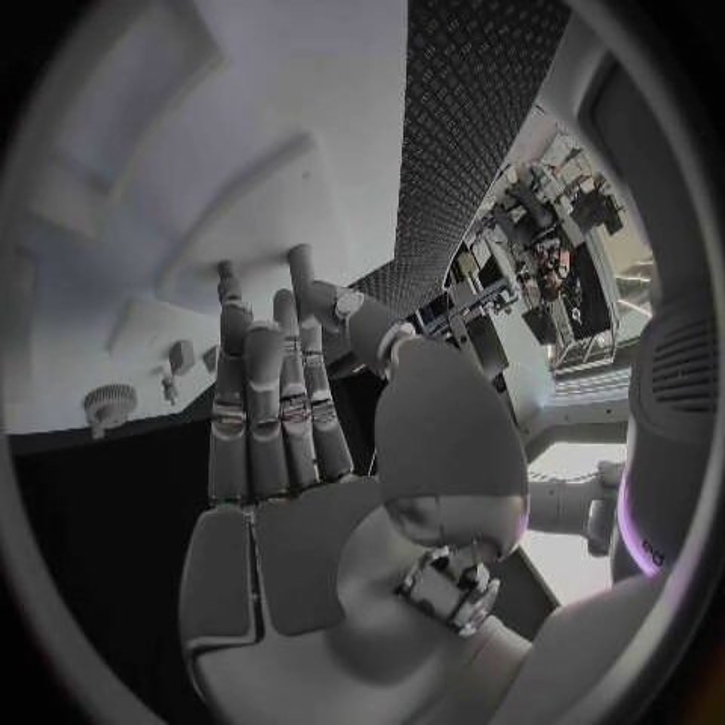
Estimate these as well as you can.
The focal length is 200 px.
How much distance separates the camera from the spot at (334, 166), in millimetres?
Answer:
It's roughly 88 mm from the lens.
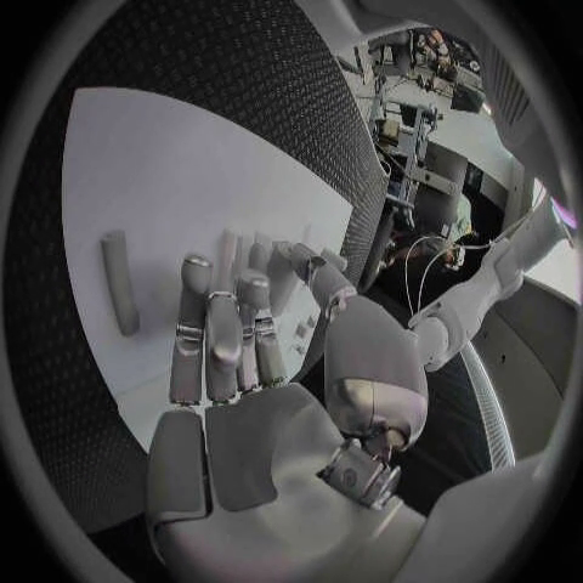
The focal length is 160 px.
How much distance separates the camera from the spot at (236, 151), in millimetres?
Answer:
It's roughly 99 mm from the lens.
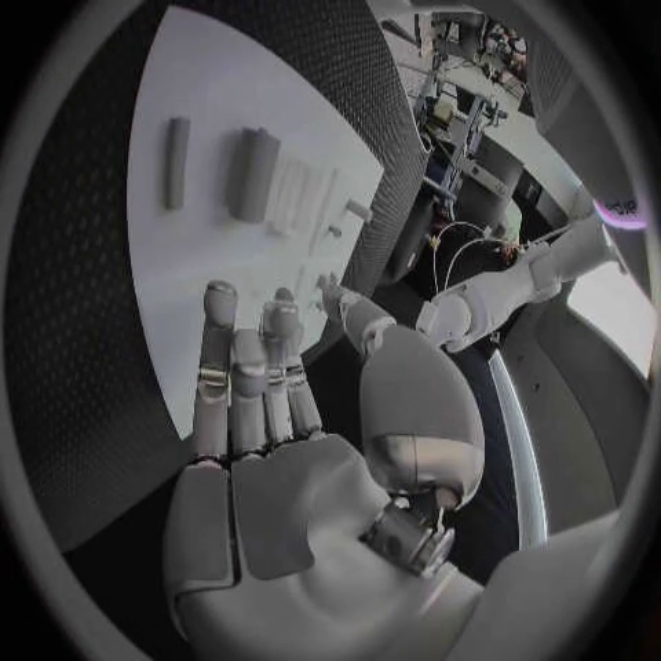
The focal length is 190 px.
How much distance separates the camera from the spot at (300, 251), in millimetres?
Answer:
It's roughly 252 mm from the lens.
